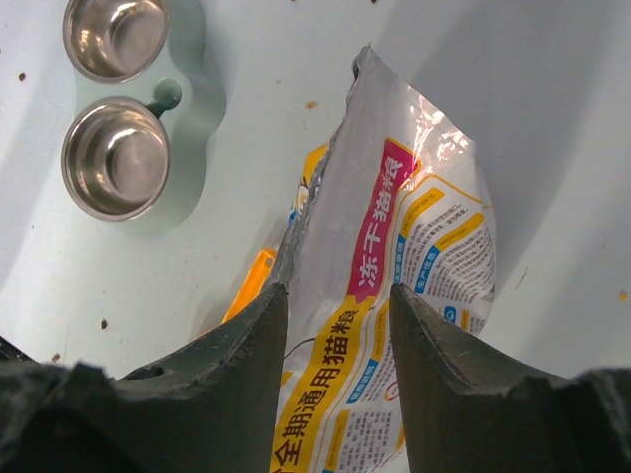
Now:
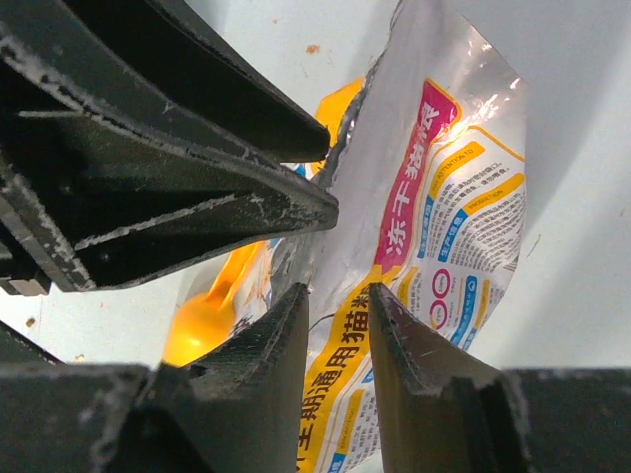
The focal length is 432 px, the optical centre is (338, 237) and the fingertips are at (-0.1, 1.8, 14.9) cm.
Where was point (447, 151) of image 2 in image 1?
[413, 196]
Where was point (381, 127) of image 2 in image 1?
[346, 179]
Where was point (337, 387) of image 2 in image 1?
[323, 406]
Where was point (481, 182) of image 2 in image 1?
[446, 221]
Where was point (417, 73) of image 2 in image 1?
[375, 134]
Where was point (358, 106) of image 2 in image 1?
[324, 165]
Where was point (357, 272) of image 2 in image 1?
[331, 301]
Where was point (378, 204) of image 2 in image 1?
[347, 243]
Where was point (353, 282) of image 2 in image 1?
[328, 310]
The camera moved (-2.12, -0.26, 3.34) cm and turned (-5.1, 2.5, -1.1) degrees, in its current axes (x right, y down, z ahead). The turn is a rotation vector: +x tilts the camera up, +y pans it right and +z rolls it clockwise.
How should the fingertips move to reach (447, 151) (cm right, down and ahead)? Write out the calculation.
In image 1: (413, 196)
Lens distortion: small
Without the rotation = (413, 196) rotated by (5.1, -2.5, 1.1) degrees = (396, 158)
Disparity in x = 396 - 447 = -51 px
Pixels from centre = 396 - 338 = 58 px
Depth = (focal length × move right - pixels from centre × move ahead) / disparity = (432 × (-2.12) - 58 × 3.34) / (-51) = (-915.84 - 193.72) / (-51) = -1109.56 / (-51) = 21.8 cm
Right of the camera = (x - centre x) × depth / focal length = (447 - 338) × 21.8 / 432 = 5.5 cm
Down from the camera = (y - centre y) × depth / focal length = (151 - 237) × 21.8 / 432 = -4.3 cm
From the fingertips = (right, down, depth) - fingertips = (5.5, -4.3, 21.8) - (-0.1, 1.8, 14.9) = (5.6, -6.1, 6.9) cm
Would closing now pinch that exact spot? no
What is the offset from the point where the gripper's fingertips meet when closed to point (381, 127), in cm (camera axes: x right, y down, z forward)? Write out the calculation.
In image 1: (346, 179)
Lens distortion: small
Without the rotation = (346, 179) rotated by (5.1, -2.5, 1.1) degrees = (329, 139)
Disparity in x = 329 - 381 = -52 px
Pixels from centre = 329 - 338 = -9 px
Depth = (focal length × move right - pixels from centre × move ahead) / disparity = (432 × (-2.12) - (-9) × 3.34) / (-52) = (-915.84 - (-30.06)) / (-52) = -885.78 / (-52) = 17.0 cm
Right of the camera = (x - centre x) × depth / focal length = (381 - 338) × 17.0 / 432 = 1.7 cm
Down from the camera = (y - centre y) × depth / focal length = (127 - 237) × 17.0 / 432 = -4.3 cm
From the fingertips = (right, down, depth) - fingertips = (1.7, -4.3, 17.0) - (-0.1, 1.8, 14.9) = (1.8, -6.1, 2.1) cm
Would closing now pinch that exact spot? no
